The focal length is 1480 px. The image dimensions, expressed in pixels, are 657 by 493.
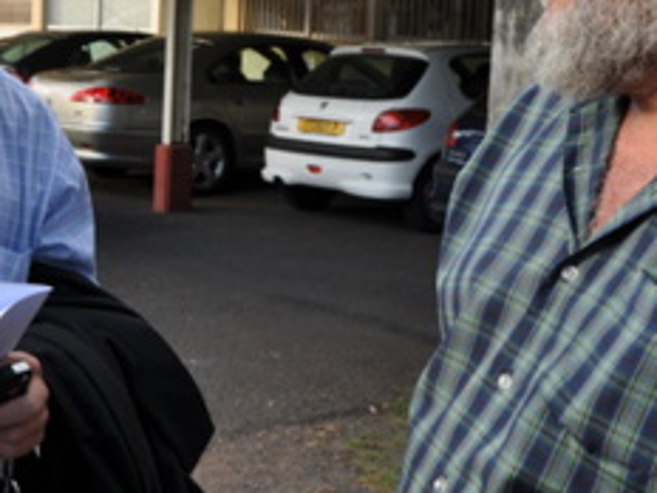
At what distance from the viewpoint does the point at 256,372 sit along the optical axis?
752cm

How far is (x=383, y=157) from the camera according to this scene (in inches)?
486

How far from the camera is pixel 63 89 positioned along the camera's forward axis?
14.6 meters

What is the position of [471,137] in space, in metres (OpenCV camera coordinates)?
(1.07, -0.83, 11.29)

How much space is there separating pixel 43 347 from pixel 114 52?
45.3ft

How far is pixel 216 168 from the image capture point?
14.7 metres

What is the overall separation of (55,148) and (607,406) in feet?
3.59

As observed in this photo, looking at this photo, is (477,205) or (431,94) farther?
(431,94)

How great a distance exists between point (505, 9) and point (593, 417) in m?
6.59

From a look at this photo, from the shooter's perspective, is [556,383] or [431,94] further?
[431,94]

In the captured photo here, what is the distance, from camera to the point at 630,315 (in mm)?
1646

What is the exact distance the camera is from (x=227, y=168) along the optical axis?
14745 millimetres

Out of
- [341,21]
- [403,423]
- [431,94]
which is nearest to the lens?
[403,423]

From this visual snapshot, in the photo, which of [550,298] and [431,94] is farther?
[431,94]

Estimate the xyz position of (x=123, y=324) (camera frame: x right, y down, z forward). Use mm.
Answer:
(-310, 118, 2229)

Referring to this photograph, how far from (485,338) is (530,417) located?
191 millimetres

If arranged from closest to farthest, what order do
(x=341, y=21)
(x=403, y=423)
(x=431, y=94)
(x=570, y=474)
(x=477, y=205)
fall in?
(x=570, y=474) → (x=477, y=205) → (x=403, y=423) → (x=431, y=94) → (x=341, y=21)

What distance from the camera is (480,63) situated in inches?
507

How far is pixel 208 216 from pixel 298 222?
81 centimetres

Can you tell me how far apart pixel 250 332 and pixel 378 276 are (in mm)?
2126

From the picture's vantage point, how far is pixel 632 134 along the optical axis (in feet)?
6.26

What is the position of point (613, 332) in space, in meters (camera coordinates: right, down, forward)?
(0.31, 0.09, 1.66)

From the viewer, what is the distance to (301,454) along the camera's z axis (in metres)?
6.20
